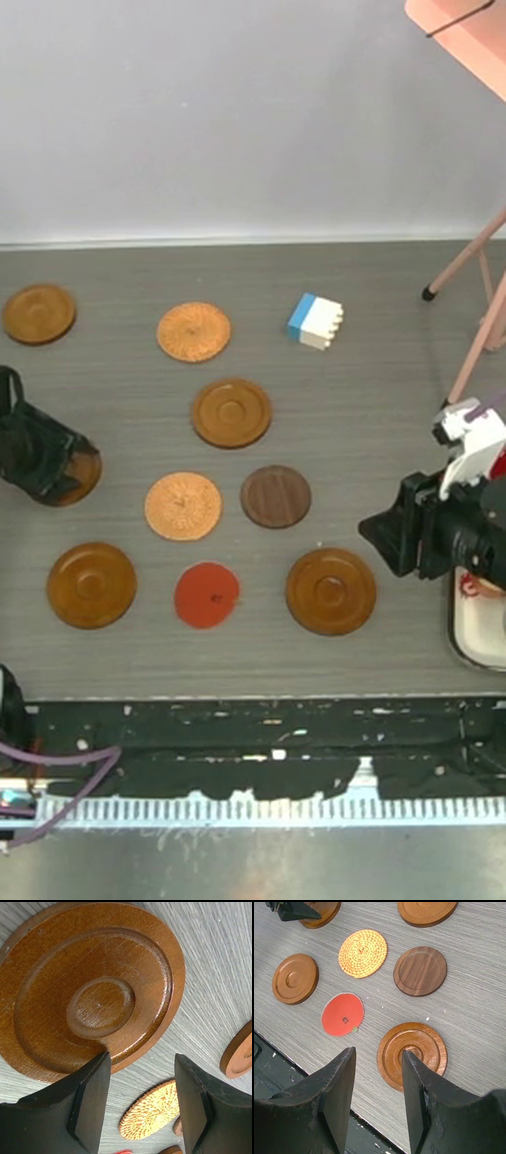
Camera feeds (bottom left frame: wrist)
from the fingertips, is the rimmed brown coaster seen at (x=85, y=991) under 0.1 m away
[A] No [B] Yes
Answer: B
